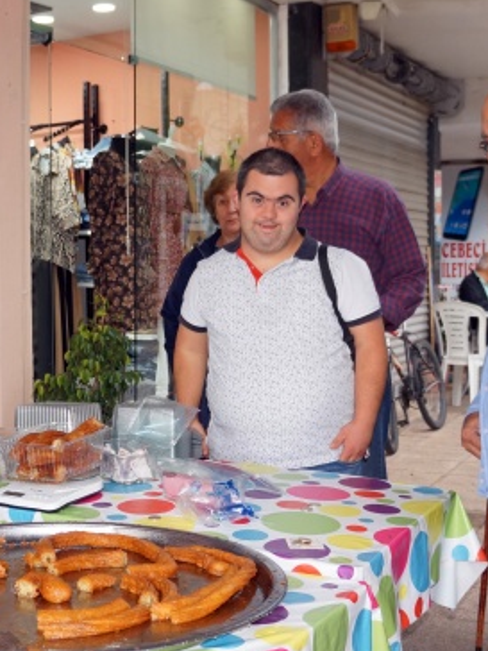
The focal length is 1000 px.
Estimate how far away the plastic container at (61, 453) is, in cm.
260.0
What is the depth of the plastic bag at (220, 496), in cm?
247.9
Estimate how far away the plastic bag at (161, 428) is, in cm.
293.9
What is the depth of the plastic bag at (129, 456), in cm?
272.3
